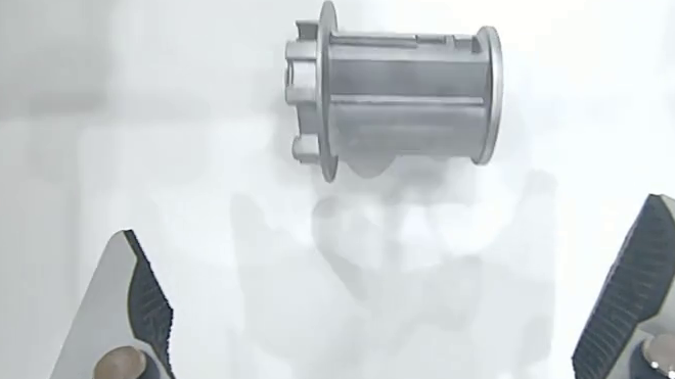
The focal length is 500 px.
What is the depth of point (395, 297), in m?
0.20
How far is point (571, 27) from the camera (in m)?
0.19
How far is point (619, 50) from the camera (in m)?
0.19
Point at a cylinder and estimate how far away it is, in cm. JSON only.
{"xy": [372, 97], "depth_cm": 15.2}
